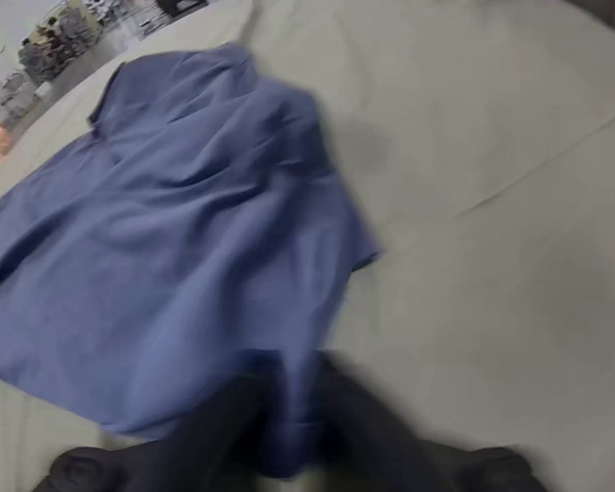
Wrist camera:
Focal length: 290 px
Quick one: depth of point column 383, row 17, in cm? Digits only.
23.9
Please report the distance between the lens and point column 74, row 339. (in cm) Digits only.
13.2
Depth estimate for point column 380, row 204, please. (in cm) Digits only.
13.7
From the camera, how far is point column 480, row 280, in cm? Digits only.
10.9
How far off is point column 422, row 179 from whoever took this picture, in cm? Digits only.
13.8
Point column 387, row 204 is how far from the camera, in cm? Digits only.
13.6
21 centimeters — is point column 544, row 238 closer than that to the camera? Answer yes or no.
Yes
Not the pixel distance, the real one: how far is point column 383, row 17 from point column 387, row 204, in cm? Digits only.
25.0
